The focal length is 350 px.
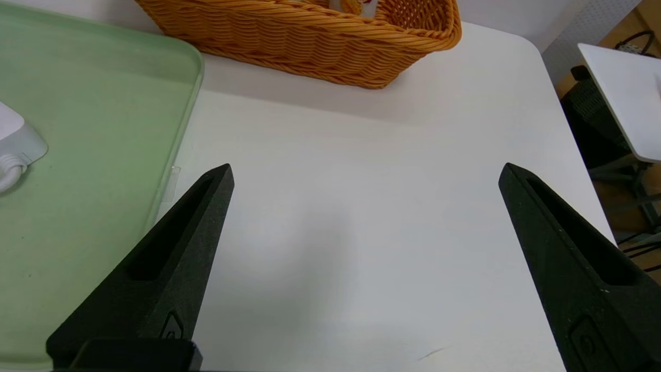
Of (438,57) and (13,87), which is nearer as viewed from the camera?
(13,87)

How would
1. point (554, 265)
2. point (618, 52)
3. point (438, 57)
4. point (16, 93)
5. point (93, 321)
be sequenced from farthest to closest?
point (618, 52) → point (438, 57) → point (16, 93) → point (554, 265) → point (93, 321)

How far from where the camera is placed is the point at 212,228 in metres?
0.11

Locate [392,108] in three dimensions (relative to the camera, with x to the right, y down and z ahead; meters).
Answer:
(0.063, -0.079, 0.355)

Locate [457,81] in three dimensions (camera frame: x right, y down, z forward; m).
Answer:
(0.146, -0.120, 0.400)

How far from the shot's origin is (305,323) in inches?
8.97

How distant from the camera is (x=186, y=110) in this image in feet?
0.96

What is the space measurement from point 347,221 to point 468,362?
0.431ft

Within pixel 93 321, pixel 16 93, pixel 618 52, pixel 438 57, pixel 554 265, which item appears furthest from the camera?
pixel 618 52

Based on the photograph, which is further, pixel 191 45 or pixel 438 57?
pixel 438 57

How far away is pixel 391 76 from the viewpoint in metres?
0.34

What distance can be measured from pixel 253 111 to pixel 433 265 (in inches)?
7.95

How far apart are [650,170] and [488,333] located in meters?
1.78

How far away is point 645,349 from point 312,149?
0.26m

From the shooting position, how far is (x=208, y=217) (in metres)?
0.10

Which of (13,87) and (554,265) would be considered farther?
(13,87)

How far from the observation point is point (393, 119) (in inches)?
13.64

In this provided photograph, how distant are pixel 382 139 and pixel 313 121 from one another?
0.07 meters

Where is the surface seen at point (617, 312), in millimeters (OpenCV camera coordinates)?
(59, 26, 69)

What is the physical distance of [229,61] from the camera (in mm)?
339

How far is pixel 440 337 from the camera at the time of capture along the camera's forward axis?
242 mm

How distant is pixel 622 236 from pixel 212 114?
68.90 inches

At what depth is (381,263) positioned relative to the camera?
26.2 centimetres
